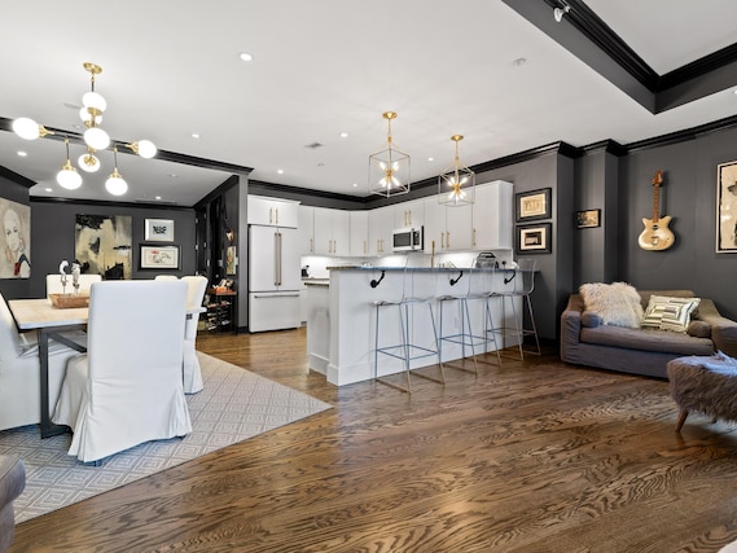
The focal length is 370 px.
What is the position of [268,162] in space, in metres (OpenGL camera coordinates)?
(-1.50, 1.71, -5.53)

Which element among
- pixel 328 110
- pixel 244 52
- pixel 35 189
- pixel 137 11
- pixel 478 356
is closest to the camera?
pixel 137 11

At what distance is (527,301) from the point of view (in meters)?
4.92

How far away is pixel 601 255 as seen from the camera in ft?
15.3

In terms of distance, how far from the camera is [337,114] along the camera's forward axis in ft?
12.6

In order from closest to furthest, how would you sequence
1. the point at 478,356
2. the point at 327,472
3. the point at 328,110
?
the point at 327,472 → the point at 328,110 → the point at 478,356

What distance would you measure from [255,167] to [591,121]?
14.9ft

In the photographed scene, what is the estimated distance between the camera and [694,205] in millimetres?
4260

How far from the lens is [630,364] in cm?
365

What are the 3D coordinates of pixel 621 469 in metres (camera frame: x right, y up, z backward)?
(1.30, -0.99, -1.91)

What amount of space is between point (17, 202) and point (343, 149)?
5.61m

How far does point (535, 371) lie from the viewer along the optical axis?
381cm

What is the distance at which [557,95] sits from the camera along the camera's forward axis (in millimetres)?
3434

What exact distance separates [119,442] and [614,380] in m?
4.00

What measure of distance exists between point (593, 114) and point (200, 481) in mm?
4633

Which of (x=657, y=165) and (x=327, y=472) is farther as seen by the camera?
(x=657, y=165)

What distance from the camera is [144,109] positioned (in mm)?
3736

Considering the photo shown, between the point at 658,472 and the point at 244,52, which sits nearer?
the point at 658,472

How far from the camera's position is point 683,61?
3.39 meters

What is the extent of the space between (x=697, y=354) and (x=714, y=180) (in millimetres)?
2096

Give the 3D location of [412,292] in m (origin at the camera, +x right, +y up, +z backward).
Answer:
(0.45, -0.16, -3.79)

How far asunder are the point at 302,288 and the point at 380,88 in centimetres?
421
